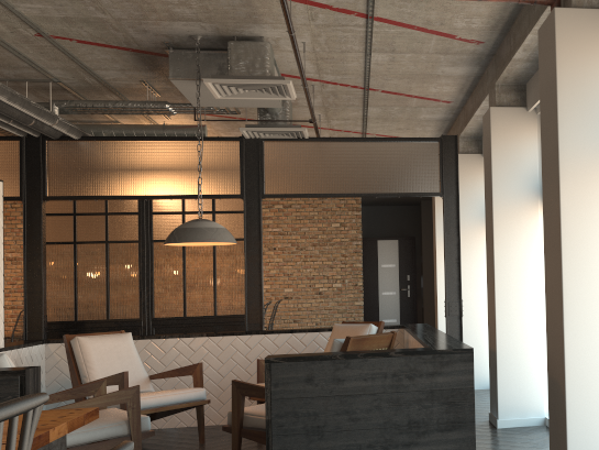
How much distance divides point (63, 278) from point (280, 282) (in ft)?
13.7

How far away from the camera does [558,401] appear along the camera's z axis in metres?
4.79

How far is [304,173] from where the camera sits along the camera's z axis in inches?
379

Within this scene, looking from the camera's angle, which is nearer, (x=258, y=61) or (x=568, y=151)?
(x=568, y=151)

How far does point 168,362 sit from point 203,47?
2.88 metres

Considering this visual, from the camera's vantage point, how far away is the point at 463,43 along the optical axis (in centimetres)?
722

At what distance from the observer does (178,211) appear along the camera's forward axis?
422 inches

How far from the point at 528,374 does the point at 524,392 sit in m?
0.15

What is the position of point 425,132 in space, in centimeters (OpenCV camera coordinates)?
(155, -116, 1149)

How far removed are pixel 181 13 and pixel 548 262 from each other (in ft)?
10.5

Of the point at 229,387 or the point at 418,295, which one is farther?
the point at 418,295

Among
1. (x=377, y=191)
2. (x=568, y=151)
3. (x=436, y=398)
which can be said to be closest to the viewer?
(x=568, y=151)

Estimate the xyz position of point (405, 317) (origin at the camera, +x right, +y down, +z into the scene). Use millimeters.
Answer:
(1877, 1668, 16687)

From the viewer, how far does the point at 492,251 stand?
7.51m

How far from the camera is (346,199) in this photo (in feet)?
47.1

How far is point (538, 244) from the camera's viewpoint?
7.44 m

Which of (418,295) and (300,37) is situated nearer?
(300,37)

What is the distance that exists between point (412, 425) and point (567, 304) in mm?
1203

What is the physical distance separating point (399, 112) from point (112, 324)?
3.77 m

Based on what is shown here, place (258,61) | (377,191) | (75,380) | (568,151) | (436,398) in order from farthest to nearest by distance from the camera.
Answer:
(377,191)
(75,380)
(258,61)
(436,398)
(568,151)

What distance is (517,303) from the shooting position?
7423 mm

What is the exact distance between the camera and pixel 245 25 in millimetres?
6989

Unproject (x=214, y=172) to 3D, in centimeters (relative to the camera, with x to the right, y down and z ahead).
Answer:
(-78, -52, 967)
